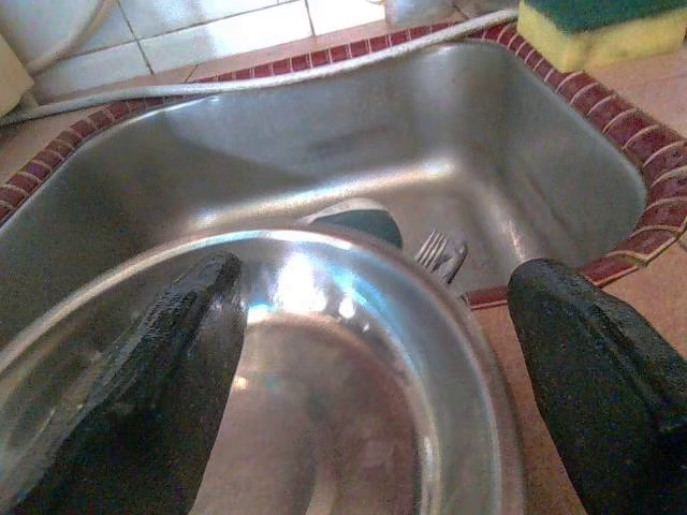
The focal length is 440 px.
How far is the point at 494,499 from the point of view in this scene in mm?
87

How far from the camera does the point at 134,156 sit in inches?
16.72

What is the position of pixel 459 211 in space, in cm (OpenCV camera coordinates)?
(11.2, -3.8, 42.0)

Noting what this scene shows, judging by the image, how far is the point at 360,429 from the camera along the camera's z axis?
0.430 ft

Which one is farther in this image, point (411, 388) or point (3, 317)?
point (3, 317)

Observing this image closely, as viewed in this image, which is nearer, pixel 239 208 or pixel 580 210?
pixel 580 210

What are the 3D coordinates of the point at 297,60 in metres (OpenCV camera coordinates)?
(-0.044, -0.182, 0.412)

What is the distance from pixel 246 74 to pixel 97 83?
0.195 m

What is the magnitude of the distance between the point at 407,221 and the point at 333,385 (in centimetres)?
29.9

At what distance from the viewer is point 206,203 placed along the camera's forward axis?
0.475 m

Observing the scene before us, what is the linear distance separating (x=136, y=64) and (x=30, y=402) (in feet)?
1.420

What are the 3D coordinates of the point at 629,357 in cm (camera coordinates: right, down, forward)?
(4.2, 1.6, 6.3)

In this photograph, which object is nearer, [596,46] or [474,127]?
[596,46]

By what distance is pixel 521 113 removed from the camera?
12.78 inches

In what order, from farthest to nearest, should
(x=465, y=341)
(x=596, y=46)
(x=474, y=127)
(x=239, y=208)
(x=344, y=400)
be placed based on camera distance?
(x=239, y=208)
(x=474, y=127)
(x=596, y=46)
(x=344, y=400)
(x=465, y=341)

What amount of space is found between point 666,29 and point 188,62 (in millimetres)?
427

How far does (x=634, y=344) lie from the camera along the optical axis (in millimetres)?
65

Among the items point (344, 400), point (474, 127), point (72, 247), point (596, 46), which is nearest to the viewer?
point (344, 400)

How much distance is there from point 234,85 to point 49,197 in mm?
183

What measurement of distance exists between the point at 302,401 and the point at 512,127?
29.0 cm

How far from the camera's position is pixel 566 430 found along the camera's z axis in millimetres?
76

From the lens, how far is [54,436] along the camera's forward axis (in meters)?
0.054

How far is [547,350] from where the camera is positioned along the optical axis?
83mm
